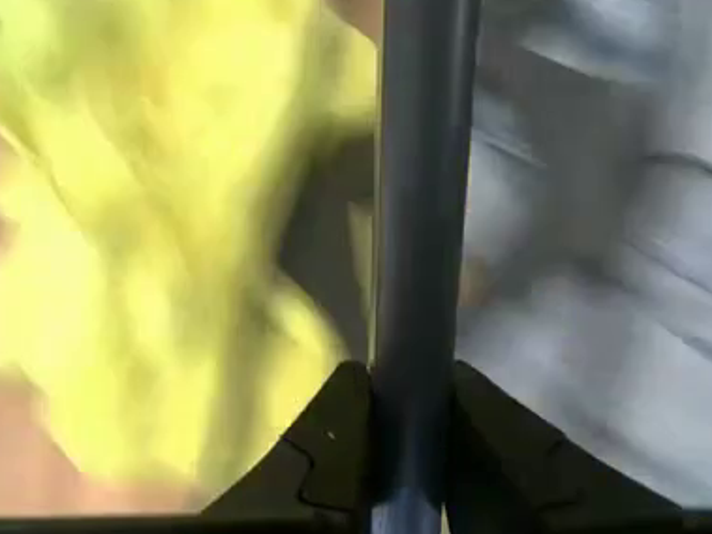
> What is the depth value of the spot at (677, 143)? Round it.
Approx. 0.23 m
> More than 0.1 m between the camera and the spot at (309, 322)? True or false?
True
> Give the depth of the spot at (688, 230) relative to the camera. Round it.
Approx. 0.22 m
